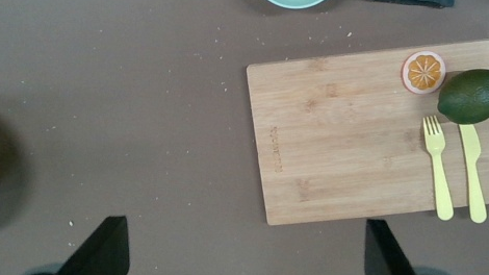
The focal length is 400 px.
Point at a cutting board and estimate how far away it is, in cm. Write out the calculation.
Pixel: (358, 144)
Edges: (370, 52), (387, 214)
Size in pixels = sqrt((387 - 370)**2 + (214 - 52)**2) = 163 px
Physical size ~ 23.6 cm
Depth = focal length * physical size / size in pixels = 400 * 23.6 / 163 = 57.9 cm
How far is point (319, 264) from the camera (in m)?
0.616
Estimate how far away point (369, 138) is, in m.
0.554
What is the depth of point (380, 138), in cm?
55.4
